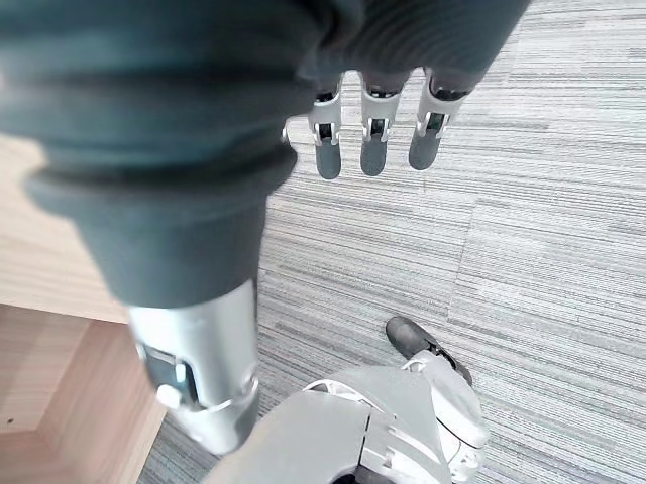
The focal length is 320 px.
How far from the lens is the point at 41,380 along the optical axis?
0.627 meters

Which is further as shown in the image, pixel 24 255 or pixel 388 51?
pixel 24 255

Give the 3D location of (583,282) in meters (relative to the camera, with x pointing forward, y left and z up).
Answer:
(0.540, -0.468, -0.043)

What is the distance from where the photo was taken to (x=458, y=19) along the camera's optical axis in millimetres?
67

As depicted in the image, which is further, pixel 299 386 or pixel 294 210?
pixel 294 210

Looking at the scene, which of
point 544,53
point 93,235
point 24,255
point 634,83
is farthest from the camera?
point 544,53

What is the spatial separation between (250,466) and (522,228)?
0.639 meters

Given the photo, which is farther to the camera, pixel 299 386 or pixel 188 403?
pixel 299 386

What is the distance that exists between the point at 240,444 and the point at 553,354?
0.617 m

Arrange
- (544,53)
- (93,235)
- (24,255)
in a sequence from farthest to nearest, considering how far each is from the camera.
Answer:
1. (544,53)
2. (24,255)
3. (93,235)

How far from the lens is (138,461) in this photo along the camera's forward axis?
67.9 cm

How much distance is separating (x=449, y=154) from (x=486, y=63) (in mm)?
695

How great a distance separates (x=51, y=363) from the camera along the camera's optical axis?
629 millimetres

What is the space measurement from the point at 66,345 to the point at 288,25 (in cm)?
78.7

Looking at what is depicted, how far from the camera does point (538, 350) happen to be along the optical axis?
53.8 centimetres

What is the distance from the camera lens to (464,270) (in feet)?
2.032

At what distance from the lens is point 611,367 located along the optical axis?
0.496 meters

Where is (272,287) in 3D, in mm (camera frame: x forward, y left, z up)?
(777, 87, -75)

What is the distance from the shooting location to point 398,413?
0.214 m

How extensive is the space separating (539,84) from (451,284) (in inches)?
18.07

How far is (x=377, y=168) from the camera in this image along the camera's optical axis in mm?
195

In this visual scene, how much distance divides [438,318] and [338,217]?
317 mm

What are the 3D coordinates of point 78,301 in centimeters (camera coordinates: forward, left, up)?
(49.7, 35.7, -6.9)
